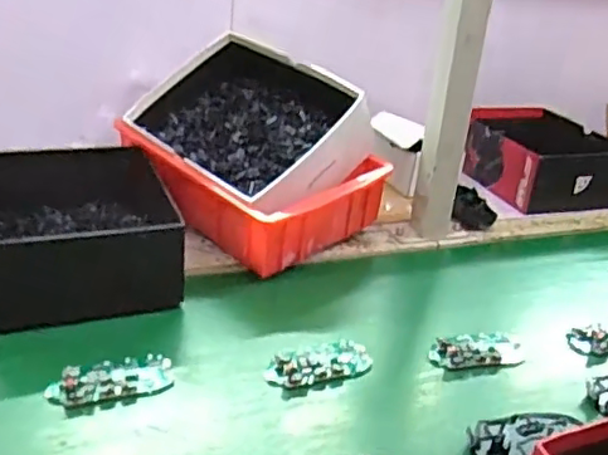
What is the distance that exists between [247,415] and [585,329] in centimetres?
37.1

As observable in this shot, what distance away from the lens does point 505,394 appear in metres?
0.634

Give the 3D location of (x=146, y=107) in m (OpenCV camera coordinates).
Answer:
(-0.195, -0.149, 0.878)

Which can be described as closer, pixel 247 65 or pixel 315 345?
pixel 315 345

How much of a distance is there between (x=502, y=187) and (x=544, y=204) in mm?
66

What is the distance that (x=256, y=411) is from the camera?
582 mm

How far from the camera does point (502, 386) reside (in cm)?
64.4

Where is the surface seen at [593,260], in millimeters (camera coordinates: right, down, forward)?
(385, 44, 909)

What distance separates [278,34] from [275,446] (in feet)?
2.149

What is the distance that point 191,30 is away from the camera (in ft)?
3.320

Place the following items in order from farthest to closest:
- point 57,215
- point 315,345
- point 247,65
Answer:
point 247,65, point 57,215, point 315,345

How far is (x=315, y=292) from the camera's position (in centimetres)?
79.9

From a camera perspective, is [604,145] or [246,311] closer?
[246,311]

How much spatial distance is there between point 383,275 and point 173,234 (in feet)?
0.966

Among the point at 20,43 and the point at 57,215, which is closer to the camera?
the point at 57,215

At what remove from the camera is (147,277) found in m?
0.677

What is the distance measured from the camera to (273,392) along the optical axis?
60.7 cm

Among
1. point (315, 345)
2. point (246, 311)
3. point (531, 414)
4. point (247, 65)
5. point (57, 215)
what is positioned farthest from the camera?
point (247, 65)

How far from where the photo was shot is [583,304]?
79.8cm

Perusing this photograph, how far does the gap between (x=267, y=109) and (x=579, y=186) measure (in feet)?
1.535

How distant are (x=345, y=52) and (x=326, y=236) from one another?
0.360m

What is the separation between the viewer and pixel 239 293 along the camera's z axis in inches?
30.30

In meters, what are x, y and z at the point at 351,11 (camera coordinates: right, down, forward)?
(0.070, -0.317, 1.023)
